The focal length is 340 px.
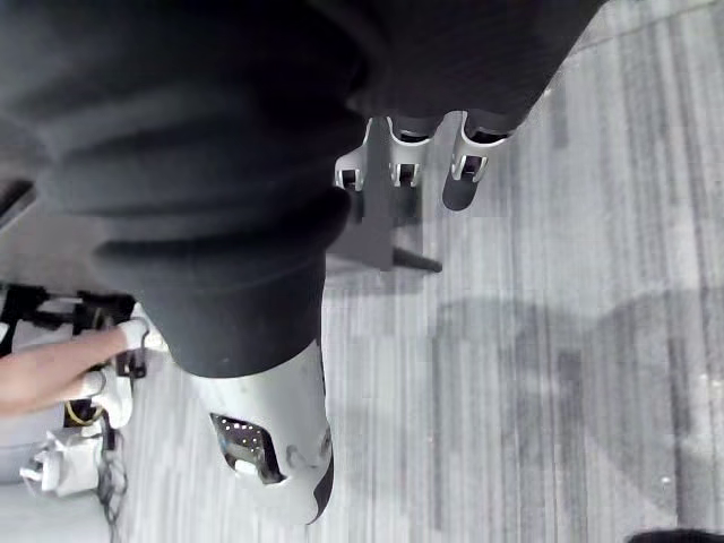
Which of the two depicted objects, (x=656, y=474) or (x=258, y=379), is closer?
(x=258, y=379)

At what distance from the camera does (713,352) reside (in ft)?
1.426

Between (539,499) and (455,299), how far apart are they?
0.344m

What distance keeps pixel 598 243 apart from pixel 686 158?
0.514 feet

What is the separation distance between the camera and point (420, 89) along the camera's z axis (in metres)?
0.065

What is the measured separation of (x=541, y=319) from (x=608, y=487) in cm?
25.0

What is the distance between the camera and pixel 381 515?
680 millimetres

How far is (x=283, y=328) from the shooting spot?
7.2cm

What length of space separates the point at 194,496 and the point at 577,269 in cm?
118.4

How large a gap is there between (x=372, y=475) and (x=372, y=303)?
0.358 metres

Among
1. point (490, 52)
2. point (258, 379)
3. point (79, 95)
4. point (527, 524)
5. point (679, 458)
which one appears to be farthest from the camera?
point (527, 524)

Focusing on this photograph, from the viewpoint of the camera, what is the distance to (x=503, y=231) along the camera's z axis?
0.614 meters

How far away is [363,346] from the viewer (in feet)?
2.511

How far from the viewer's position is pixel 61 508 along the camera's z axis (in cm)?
126.7

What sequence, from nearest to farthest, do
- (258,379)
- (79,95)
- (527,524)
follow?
(79,95) → (258,379) → (527,524)

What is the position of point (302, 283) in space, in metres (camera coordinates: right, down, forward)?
(-0.010, 0.000, 0.067)

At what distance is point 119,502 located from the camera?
1304mm

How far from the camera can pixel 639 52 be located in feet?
1.711

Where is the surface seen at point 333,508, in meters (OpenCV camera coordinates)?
(-0.043, 0.495, 0.751)

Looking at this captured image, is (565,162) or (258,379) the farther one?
(565,162)

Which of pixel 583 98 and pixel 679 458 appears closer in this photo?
pixel 679 458

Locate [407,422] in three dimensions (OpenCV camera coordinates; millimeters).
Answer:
(109, 275, 677)

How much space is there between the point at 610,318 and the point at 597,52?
0.435m
